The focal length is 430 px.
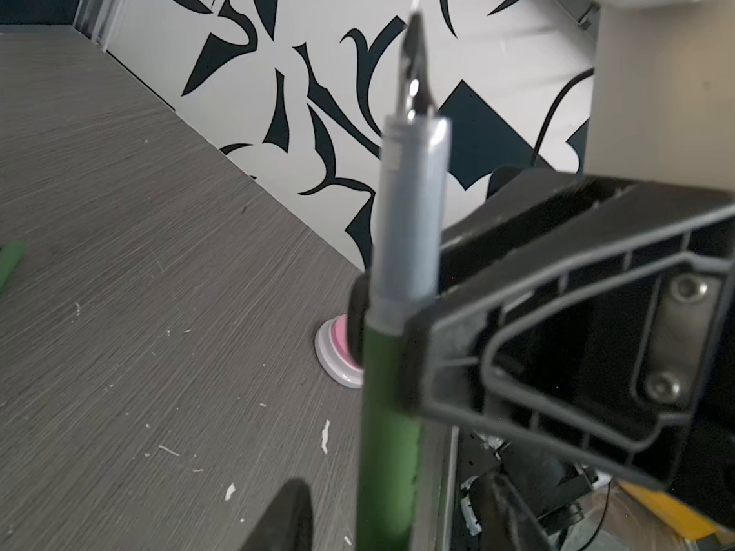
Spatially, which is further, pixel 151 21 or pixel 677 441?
pixel 151 21

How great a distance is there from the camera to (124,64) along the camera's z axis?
2.292 feet

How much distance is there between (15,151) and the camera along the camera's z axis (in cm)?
43.8

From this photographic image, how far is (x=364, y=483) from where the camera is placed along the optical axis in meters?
0.07

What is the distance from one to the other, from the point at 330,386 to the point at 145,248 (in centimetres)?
24.0

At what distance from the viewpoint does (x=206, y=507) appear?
343 mm

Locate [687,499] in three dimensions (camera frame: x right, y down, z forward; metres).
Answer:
(0.074, 0.048, 0.098)

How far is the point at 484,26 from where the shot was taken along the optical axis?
1.804ft

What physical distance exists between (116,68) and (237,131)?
176 millimetres

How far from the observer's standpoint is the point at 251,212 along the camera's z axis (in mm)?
605

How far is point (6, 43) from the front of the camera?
522 millimetres

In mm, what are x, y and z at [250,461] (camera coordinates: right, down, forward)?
(-100, 149, 385)

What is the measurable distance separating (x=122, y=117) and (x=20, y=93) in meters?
0.10

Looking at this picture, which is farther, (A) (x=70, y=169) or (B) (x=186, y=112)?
(B) (x=186, y=112)

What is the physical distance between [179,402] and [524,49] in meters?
0.55

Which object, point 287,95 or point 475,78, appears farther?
point 287,95

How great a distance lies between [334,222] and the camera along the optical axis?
73.0 cm
